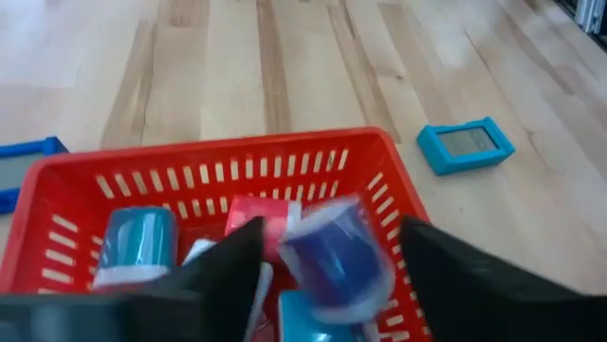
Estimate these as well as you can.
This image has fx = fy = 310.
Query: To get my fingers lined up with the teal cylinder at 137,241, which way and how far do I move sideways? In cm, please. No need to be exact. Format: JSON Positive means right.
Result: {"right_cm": -8}
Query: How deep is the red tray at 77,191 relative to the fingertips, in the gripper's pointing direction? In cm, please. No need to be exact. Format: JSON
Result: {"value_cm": 2}
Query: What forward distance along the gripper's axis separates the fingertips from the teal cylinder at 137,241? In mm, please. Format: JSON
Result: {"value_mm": 15}
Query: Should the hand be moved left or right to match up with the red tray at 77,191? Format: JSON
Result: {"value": "left"}
